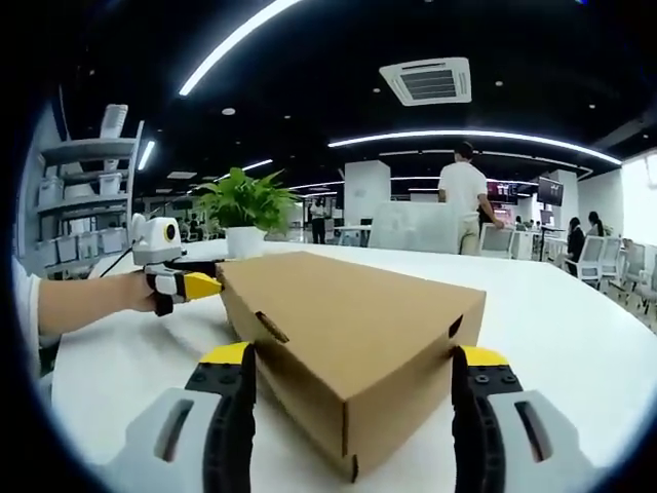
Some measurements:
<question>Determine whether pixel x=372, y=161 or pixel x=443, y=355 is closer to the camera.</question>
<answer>pixel x=443, y=355</answer>
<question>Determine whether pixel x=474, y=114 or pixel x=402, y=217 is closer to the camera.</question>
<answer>pixel x=402, y=217</answer>
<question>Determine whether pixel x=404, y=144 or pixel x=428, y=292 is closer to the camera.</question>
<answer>pixel x=428, y=292</answer>
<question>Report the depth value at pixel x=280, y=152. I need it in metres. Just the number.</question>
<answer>4.47</answer>
